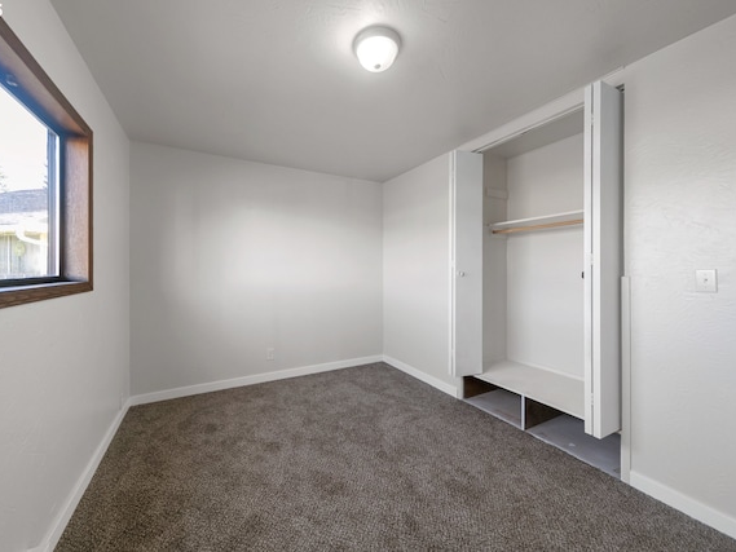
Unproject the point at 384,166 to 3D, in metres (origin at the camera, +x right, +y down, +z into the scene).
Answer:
(0.18, -1.25, 3.54)

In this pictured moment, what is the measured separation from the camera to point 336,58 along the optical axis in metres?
1.74

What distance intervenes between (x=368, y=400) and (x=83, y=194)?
103 inches

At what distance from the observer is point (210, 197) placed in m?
3.07

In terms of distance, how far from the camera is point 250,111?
2291 mm

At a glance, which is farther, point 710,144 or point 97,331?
point 97,331

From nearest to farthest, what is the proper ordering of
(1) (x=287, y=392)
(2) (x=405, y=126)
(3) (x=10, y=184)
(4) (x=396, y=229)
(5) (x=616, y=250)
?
(3) (x=10, y=184) < (5) (x=616, y=250) < (2) (x=405, y=126) < (1) (x=287, y=392) < (4) (x=396, y=229)

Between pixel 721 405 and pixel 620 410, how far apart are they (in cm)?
43

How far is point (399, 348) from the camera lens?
3885 mm

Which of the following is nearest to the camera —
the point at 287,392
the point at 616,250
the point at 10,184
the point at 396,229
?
the point at 10,184

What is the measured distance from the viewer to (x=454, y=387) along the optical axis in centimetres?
307

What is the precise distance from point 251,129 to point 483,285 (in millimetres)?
2596

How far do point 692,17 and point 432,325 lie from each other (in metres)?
2.68

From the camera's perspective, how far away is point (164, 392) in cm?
287

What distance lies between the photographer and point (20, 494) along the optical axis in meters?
1.10

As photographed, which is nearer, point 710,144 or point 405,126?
point 710,144

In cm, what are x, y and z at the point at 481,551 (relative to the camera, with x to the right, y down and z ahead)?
(50, 122, 140)

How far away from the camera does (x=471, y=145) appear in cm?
292

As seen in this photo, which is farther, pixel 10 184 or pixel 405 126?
pixel 405 126

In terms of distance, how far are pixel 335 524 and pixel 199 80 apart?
8.64 feet

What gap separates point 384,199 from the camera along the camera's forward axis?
13.6 feet

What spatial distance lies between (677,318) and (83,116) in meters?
3.43

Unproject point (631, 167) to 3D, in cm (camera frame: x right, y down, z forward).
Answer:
(150, -62, 184)
